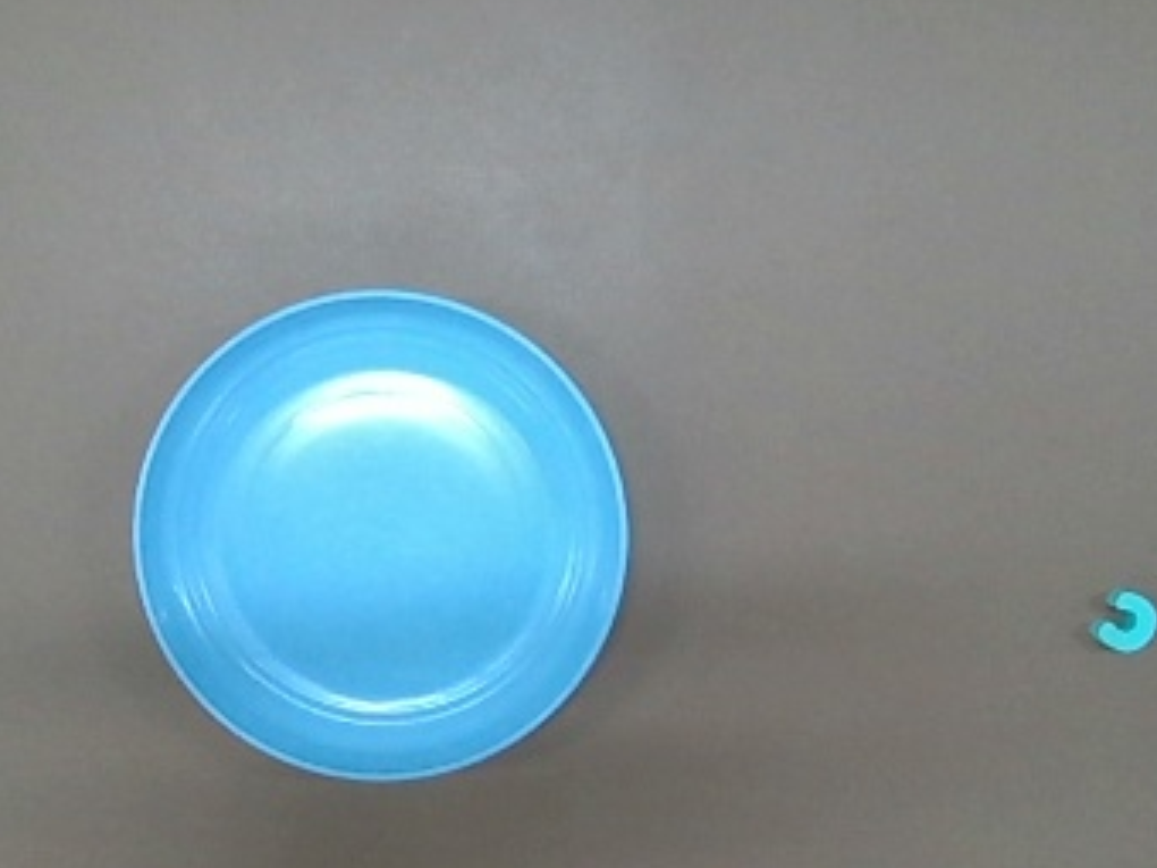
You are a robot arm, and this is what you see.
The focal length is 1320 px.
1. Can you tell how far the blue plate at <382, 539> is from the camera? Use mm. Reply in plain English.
In this image, the depth of the blue plate at <382, 539> is roughly 547 millimetres.
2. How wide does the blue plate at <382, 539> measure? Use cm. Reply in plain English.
In reality, the blue plate at <382, 539> is 19.8 centimetres wide.
